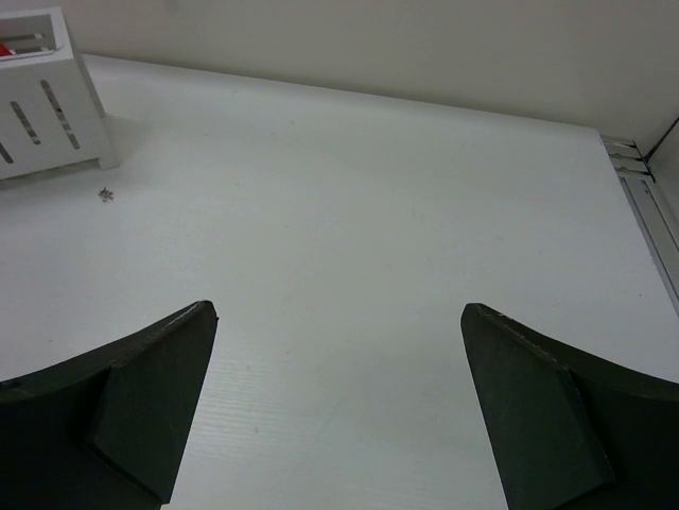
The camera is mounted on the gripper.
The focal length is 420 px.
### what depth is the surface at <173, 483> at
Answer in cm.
about 11.6 cm

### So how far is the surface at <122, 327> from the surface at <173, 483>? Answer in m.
about 0.284 m

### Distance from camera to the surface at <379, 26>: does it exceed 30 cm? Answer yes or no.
yes

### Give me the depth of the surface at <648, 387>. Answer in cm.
about 7.0 cm

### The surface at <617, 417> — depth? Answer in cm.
about 6.4 cm

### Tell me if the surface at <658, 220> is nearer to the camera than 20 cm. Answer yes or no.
no

